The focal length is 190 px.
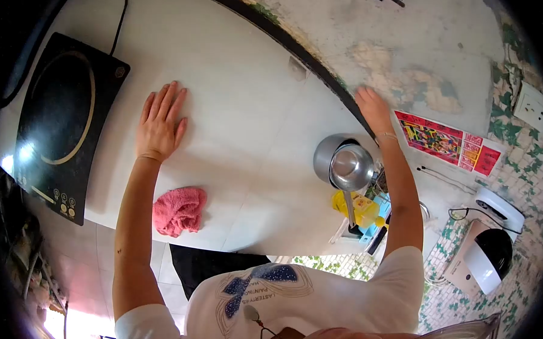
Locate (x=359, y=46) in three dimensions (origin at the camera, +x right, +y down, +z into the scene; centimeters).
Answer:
(16.7, -24.0, 27.3)

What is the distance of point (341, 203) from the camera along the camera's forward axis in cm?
66.2

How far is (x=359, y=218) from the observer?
0.57m

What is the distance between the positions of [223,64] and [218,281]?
45.4 centimetres

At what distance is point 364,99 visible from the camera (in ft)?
1.28

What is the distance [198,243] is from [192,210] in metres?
0.14

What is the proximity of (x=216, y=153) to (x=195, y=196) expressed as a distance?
111 mm

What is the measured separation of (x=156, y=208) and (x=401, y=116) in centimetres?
67.7

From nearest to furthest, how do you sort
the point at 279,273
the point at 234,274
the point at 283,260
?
the point at 279,273
the point at 234,274
the point at 283,260

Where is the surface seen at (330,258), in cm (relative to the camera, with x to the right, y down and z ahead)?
(51.2, 77.6, 143.4)

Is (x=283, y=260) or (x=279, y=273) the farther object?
(x=283, y=260)

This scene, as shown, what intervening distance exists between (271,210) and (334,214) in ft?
1.81

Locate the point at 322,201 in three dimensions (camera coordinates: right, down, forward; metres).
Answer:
(0.226, 0.141, 0.798)

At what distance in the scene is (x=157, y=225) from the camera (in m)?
0.37

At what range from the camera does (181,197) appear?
38.3 centimetres

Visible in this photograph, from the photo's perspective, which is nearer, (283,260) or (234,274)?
(234,274)

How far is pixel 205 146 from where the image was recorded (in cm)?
39.6

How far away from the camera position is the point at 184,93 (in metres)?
0.33

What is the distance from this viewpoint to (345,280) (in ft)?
0.74

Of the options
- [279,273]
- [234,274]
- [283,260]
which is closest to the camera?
[279,273]

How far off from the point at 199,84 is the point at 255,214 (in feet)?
1.24

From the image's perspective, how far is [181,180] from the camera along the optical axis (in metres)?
0.39
